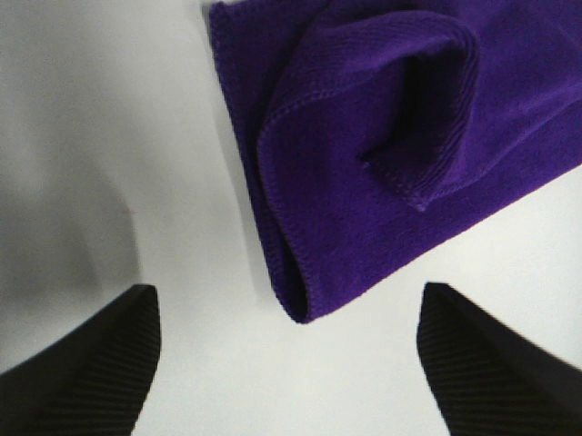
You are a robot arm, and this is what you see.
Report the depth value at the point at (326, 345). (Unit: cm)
approx. 19.3cm

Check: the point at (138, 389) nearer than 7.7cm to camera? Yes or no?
no

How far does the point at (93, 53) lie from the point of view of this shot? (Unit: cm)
approx. 13.0cm

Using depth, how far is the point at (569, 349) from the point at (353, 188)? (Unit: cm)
approx. 24.1cm

